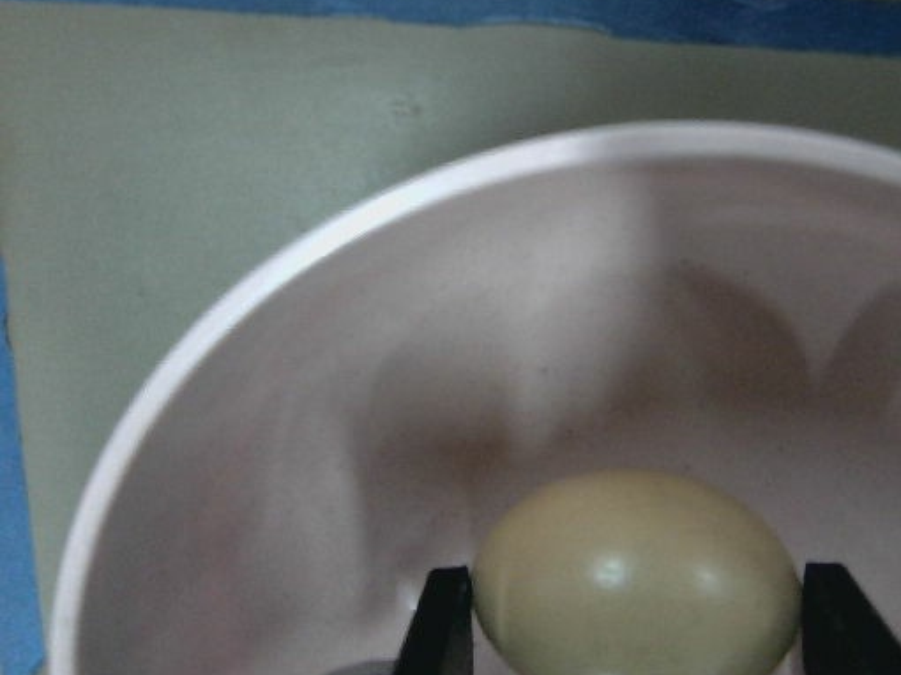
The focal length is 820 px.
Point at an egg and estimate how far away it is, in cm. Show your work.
Position in the image: (635, 591)
Opposite edges: (476, 596), (799, 596)
Span in the image = 799 - 476 = 323 px
Real span ~ 5.4 cm
Depth = focal length * real span / span in the image = 820 * 5.4 / 323 = 13.7 cm
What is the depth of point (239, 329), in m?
0.09
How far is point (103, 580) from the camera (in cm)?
9.7
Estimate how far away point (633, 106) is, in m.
0.15
